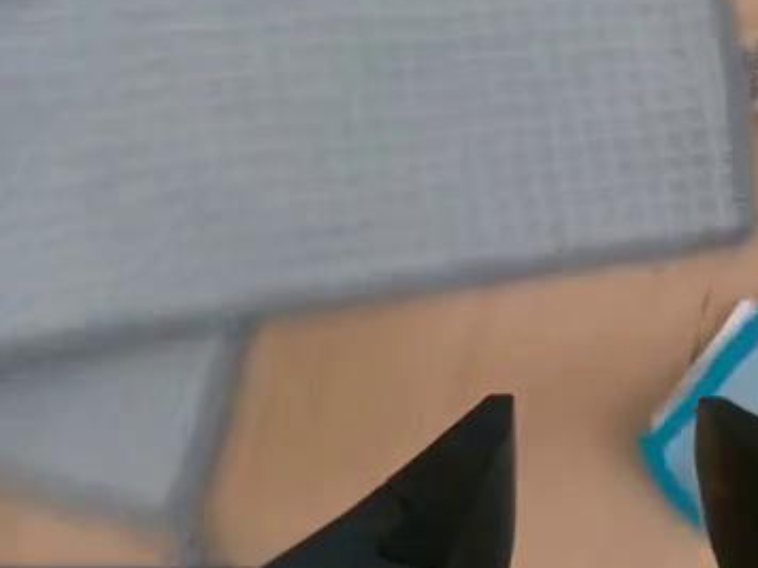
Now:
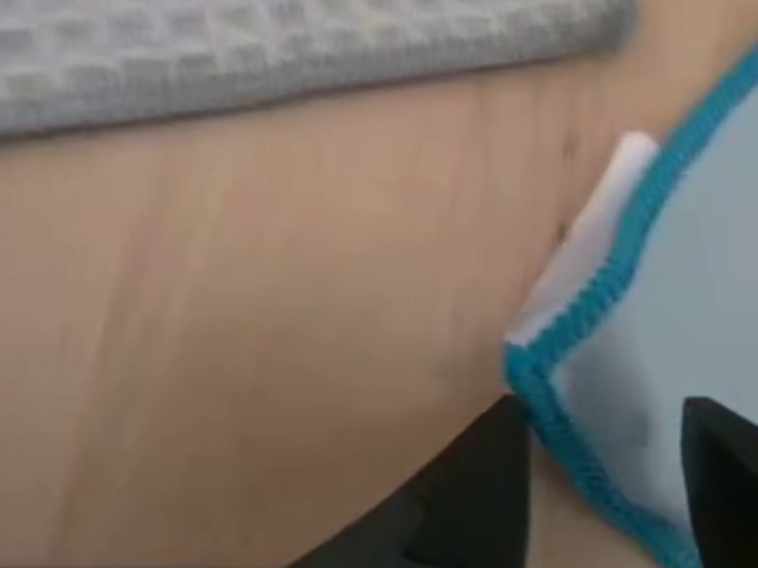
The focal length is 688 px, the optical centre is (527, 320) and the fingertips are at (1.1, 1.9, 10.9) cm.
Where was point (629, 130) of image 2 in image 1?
[743, 298]
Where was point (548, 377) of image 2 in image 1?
[664, 451]
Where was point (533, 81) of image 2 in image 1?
[688, 267]
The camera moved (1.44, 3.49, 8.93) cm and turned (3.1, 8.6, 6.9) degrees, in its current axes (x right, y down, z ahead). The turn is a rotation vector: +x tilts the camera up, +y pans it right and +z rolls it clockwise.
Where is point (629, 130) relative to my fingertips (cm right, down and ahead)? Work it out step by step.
Match in image 1: (743, 298)
Lens distortion: small
Without the rotation = (743, 298) rotated by (-3.1, -8.6, -6.9) degrees = (632, 317)
Disparity in y = 317 − 130 = 187 px
Pixels from centre = 317 − 320 = -3 px
Depth = (focal length × move down − pixels from centre × move ahead) / disparity = (688 × 3.49 − (-3) × 8.93) / 187 = (2401.12 − (-26.79)) / 187 = 2427.91 / 187 = 13.0 cm
Right of the camera = (x − centre x) × depth / focal length = (629 − 527) × 13.0 / 688 = 1.9 cm
Down from the camera = (y − centre y) × depth / focal length = (130 − 320) × 13.0 / 688 = -3.6 cm
Offset = (right, down, depth) − fingertips = (1.9, -3.6, 13.0) − (1.1, 1.9, 10.9) = (0.8, -5.5, 2.1) cm
Would the fingertips close on that exact spot? no
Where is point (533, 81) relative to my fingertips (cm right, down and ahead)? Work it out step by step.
Match in image 1: (688, 267)
Lens distortion: small
Without the rotation = (688, 267) rotated by (-3.1, -8.6, -6.9) degrees = (577, 293)
Disparity in y = 293 − 81 = 212 px
Pixels from centre = 293 − 320 = -27 px
Depth = (focal length × move down − pixels from centre × move ahead) / disparity = (688 × 3.49 − (-27) × 8.93) / 212 = (2401.12 − (-241.11)) / 212 = 2642.23 / 212 = 12.5 cm
Right of the camera = (x − centre x) × depth / focal length = (533 − 527) × 12.5 / 688 = 0.1 cm
Down from the camera = (y − centre y) × depth / focal length = (81 − 320) × 12.5 / 688 = -4.3 cm
Offset = (right, down, depth) − fingertips = (0.1, -4.3, 12.5) − (1.1, 1.9, 10.9) = (-1.0, -6.2, 1.6) cm
Would the fingertips close on that exact spot? no
